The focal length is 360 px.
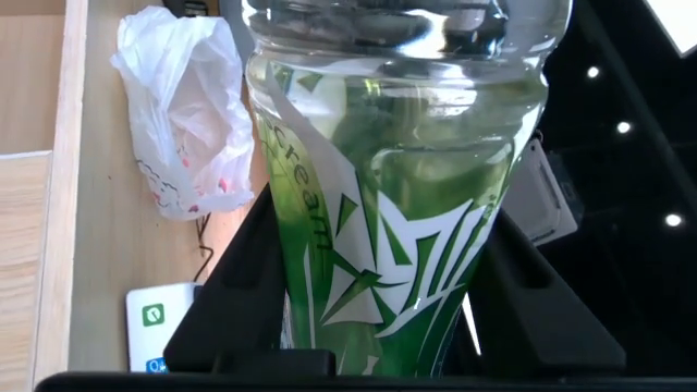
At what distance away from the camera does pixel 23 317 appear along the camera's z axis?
22.0 cm

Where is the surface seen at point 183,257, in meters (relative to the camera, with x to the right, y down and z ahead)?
(-0.266, 0.101, 0.579)

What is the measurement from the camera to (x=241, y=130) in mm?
641

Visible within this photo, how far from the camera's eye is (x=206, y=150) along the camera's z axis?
25.35 inches

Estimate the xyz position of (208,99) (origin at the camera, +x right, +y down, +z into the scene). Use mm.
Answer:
(-237, -164, 608)

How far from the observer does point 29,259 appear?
0.753 feet

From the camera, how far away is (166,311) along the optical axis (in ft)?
1.019

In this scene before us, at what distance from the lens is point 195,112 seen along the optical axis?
2.078ft

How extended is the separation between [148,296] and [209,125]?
402 millimetres

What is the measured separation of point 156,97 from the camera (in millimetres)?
333

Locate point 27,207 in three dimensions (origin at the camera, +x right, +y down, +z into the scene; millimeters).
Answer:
(-218, 8, 241)

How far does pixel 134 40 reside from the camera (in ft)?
1.111

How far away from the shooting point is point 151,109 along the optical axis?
0.328 meters

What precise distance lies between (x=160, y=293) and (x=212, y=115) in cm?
39.4
